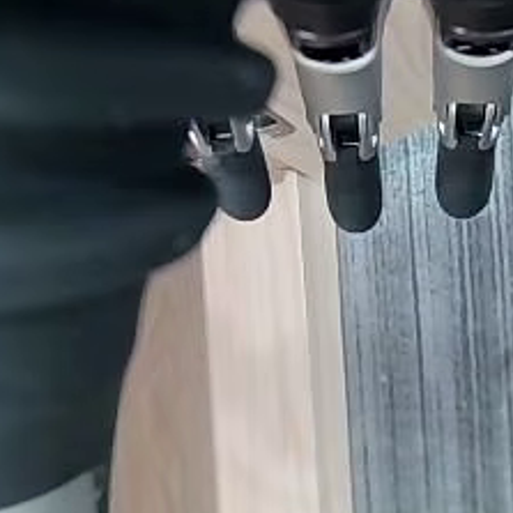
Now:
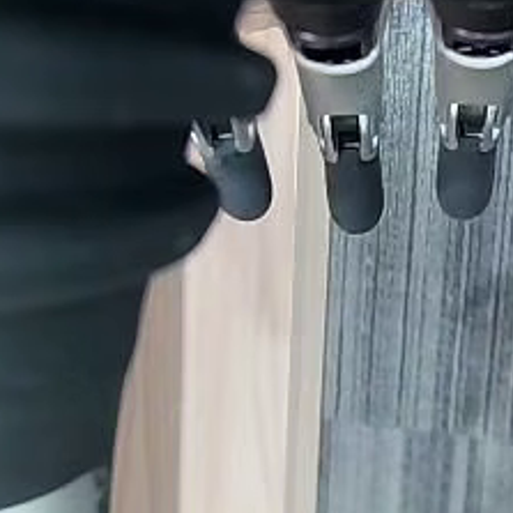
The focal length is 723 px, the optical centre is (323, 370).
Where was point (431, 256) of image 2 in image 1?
[441, 367]
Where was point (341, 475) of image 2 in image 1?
out of view
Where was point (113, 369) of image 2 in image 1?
on the gripper
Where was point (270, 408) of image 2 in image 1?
out of view
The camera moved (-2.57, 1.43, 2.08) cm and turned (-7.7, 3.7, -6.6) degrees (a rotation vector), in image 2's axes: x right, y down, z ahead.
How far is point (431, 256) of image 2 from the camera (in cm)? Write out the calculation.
Same point in image 1: (441, 367)
Lens distortion: small
Corrected for the turn = (441, 367) rotated by (7.7, -3.7, 6.6) degrees = (399, 281)
Parallax in x = 399 - 431 = -32 px
Pixels from centre = 399 - 323 = 76 px
Depth = (focal length * move right - pixels from centre * move ahead) / parallax = (723 * (-2.57) - 76 * 2.08) / (-32) = (-1858.11 - 158.08) / (-32) = -2016.19 / (-32) = 63.0 cm
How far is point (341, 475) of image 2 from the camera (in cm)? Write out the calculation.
Same point in image 1: out of view, so can't triangulate
Estimated depth ~ 68.4 cm
